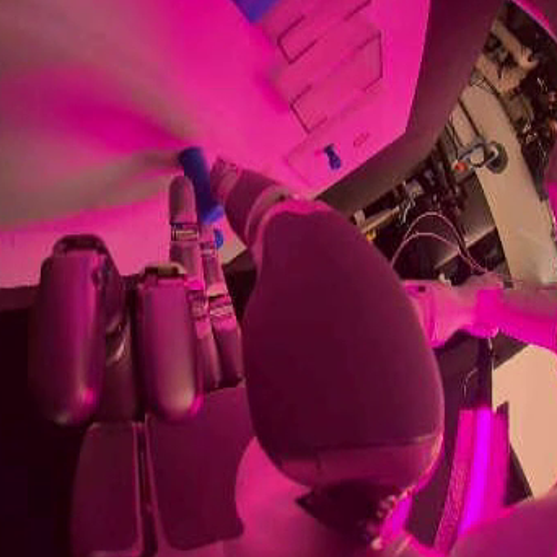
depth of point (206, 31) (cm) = 7
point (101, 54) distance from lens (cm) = 5
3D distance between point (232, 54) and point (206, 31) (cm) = 2
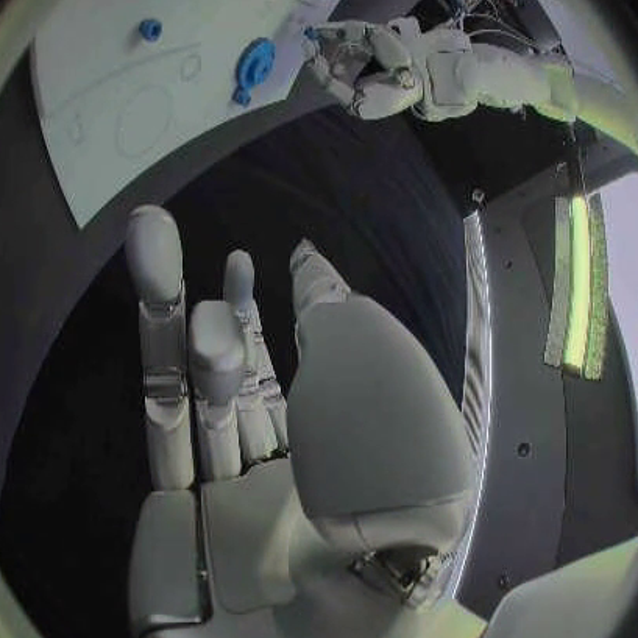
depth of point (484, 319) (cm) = 179
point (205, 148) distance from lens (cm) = 25
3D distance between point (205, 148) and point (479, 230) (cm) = 307
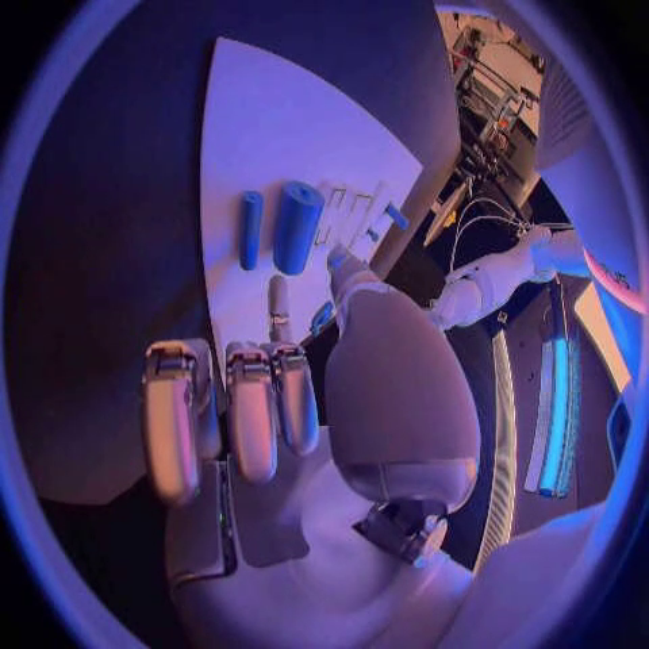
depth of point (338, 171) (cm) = 16
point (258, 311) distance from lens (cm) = 22
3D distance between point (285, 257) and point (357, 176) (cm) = 12
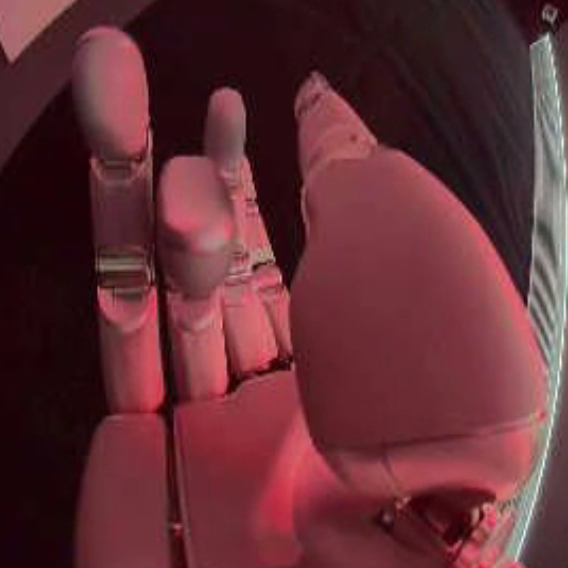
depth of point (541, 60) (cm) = 156
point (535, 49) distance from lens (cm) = 163
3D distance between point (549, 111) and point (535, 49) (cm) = 71
